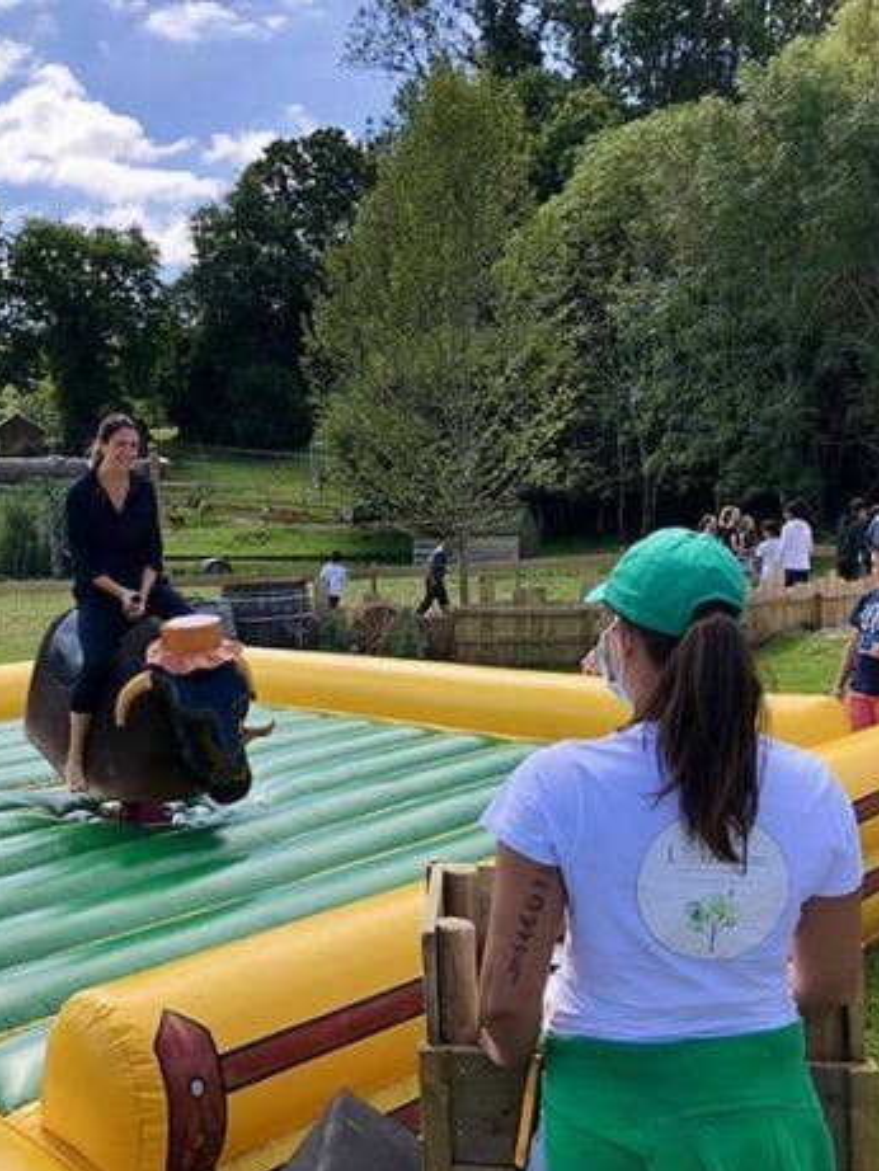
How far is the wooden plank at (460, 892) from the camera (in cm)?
194.4
